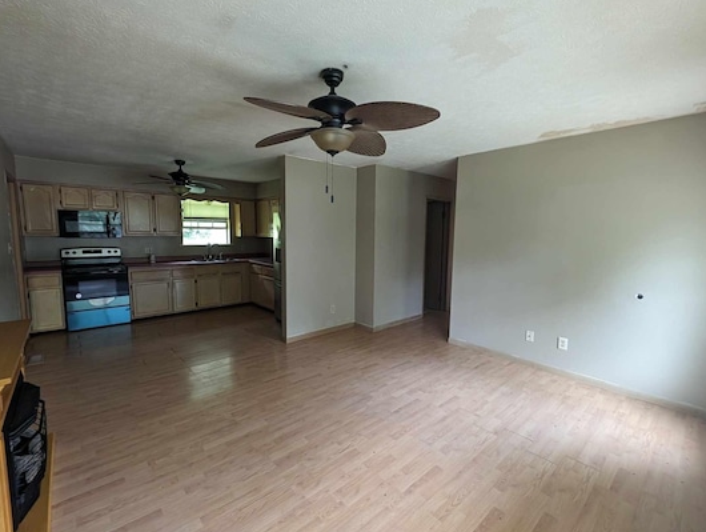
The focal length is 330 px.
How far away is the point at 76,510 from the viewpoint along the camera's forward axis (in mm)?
1752

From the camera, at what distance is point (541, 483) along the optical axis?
202 cm

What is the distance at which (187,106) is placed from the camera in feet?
8.07

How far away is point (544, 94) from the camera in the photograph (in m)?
2.23

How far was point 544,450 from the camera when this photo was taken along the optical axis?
232cm

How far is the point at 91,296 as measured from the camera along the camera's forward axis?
4696 millimetres

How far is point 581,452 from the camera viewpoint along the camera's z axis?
2300 mm

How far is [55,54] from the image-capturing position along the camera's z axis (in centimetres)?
173

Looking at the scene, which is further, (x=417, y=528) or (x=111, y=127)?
(x=111, y=127)

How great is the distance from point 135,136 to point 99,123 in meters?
0.41

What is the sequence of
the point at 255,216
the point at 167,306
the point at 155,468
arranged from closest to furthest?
the point at 155,468 < the point at 167,306 < the point at 255,216

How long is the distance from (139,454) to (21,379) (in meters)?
0.88

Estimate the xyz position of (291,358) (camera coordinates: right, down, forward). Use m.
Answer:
(-0.73, 1.07, 3.87)

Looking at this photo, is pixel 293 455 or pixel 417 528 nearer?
pixel 417 528

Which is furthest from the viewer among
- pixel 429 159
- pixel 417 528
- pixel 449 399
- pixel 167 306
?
pixel 167 306

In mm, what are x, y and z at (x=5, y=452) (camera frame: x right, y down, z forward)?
(-1555, 834, 1465)

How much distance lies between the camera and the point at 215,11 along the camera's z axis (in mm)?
1383

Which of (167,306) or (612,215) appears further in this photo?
(167,306)

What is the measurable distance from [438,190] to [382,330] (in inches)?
101

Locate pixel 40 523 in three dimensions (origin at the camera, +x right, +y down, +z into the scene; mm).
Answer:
(-1494, 1227, 1569)

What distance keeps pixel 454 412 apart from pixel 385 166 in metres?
3.31

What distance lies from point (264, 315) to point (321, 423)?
3.40 metres

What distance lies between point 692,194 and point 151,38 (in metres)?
3.90
